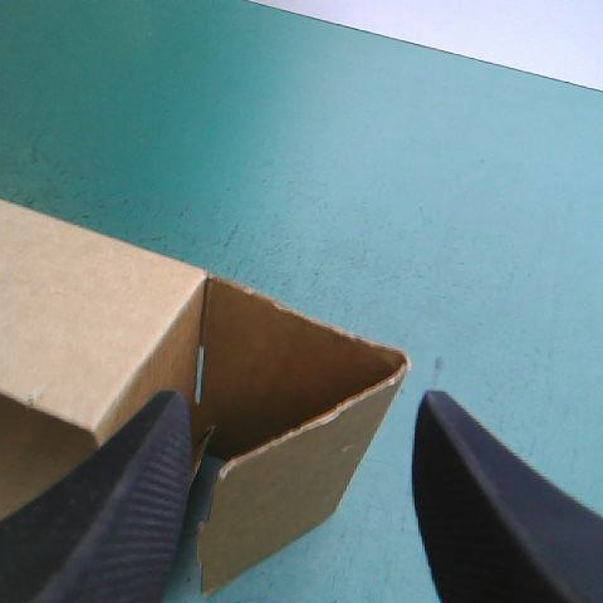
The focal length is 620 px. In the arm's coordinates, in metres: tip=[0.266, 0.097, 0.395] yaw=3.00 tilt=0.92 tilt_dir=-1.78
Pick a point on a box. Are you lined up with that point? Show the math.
Box: pixel (39, 327)
Going straight down, the gripper lands at: (243, 590)
Error right in the picture ~ -0.096 m
Error up in the picture ~ 0.081 m
Picture right, in the arm's axes = (cos(yaw), sin(yaw)) = (cos(3.00), sin(3.00)) = (-0.990, 0.141)
Picture up, in the arm's axes = (-sin(yaw), cos(yaw)) = (-0.141, -0.990)
Move = error right * picture right + error up * picture up = -0.096 * (-0.990, 0.141) + 0.081 * (-0.141, -0.990) = (0.084, -0.094) m
Goal = tip + move = (0.266, 0.097) + (0.084, -0.094) = (0.350, 0.003) m
Length of the move = sqrt(0.084**2 + (-0.094)**2) = 0.126 m
Lined up (within 0.02 m)? 0.126 >= 0.02, so no
